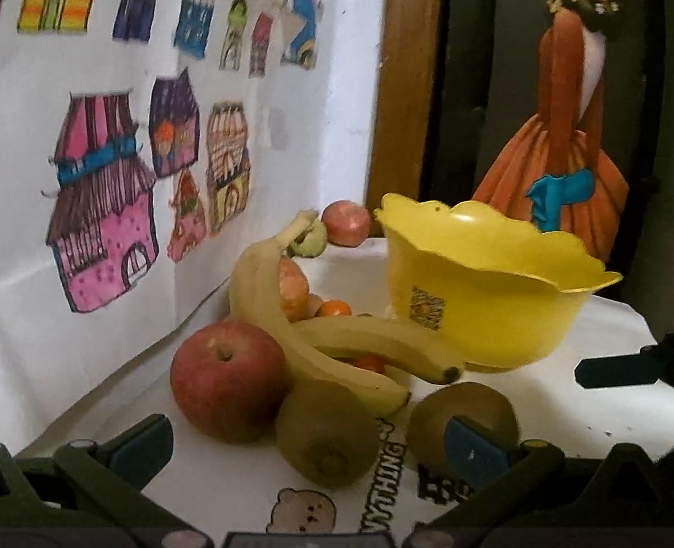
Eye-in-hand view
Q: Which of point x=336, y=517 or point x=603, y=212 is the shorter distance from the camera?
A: point x=336, y=517
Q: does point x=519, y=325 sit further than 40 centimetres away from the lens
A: No.
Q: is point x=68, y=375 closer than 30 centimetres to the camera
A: Yes.
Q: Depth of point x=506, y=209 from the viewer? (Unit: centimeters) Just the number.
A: 90.1
